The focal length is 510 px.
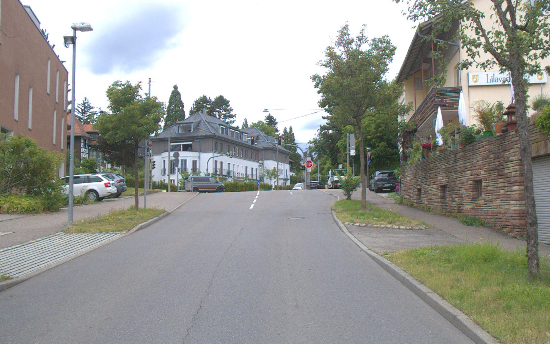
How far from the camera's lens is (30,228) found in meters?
15.0

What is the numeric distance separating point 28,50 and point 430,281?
3149 cm

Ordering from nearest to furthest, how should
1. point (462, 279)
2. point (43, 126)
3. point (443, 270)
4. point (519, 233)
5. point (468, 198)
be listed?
point (462, 279) < point (443, 270) < point (519, 233) < point (468, 198) < point (43, 126)

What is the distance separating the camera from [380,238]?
39.3 feet

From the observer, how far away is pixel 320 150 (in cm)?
7229

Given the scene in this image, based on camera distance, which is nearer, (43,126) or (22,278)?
(22,278)

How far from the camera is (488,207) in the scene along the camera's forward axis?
14970mm

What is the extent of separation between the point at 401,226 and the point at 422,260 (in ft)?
20.0

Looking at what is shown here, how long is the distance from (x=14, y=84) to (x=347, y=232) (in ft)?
75.5

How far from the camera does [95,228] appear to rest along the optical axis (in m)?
14.2

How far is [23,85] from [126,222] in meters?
19.0

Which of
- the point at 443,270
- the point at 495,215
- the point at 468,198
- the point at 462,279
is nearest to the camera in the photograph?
the point at 462,279

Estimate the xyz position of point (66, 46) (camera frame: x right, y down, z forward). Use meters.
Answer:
(-6.51, -3.72, 16.13)

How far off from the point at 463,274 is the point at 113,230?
10.3 m

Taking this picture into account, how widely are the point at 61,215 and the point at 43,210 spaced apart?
0.93 metres

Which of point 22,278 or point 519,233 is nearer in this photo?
point 22,278

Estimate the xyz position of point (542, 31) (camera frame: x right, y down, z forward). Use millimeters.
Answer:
(3174, -1588, 6047)

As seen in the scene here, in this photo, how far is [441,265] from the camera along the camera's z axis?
293 inches

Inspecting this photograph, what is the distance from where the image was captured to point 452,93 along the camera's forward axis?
24534 millimetres

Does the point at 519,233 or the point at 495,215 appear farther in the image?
the point at 495,215

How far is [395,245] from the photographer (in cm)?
1079

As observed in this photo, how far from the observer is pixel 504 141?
14.1 m

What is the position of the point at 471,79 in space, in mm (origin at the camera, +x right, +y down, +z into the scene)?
(9362, -4169, 24248)
